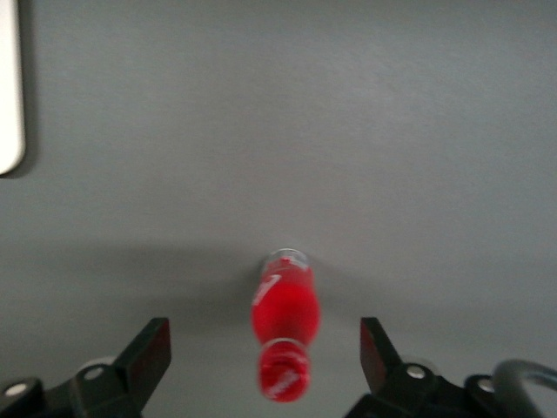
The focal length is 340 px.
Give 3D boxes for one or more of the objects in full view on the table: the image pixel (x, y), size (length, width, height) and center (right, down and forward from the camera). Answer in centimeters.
1. red bottle: [285, 316]; [4.3, 4.1, 18.4]; [0.6, 6.6, 26.4] cm

